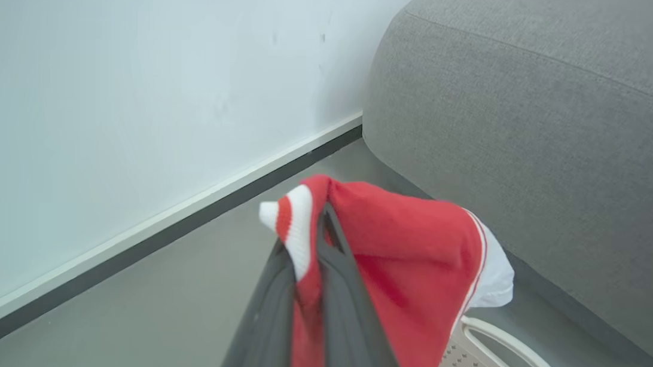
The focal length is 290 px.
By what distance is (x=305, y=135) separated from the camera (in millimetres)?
595

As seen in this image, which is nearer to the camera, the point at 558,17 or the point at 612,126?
the point at 612,126

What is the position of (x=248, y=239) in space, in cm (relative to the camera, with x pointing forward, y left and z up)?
(51.4, 14.0, -10.2)

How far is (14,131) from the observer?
0.948 feet

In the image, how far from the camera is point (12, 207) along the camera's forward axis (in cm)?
32.0

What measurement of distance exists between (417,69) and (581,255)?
282mm

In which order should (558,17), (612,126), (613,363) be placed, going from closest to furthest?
(612,126), (558,17), (613,363)

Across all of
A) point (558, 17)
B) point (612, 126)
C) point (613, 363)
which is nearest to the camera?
point (612, 126)

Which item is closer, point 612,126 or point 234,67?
point 612,126

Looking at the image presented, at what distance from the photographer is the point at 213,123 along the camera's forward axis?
448 mm

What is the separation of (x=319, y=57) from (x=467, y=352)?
481mm

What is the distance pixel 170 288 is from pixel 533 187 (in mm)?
520

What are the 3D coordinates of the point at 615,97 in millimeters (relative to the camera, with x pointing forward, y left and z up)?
(263, -259, 77)

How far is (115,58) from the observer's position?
321mm

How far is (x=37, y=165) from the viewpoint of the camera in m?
0.32

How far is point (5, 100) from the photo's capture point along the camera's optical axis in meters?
0.27

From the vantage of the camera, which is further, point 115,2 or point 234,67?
point 234,67

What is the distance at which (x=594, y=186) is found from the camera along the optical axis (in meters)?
0.28

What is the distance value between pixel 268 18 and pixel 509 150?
36.0 cm

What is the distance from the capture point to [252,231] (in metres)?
0.53

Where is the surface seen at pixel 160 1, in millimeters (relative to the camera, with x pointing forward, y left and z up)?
(324, 190, 211)

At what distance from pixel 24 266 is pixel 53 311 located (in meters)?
0.09

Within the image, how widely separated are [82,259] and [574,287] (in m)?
0.67
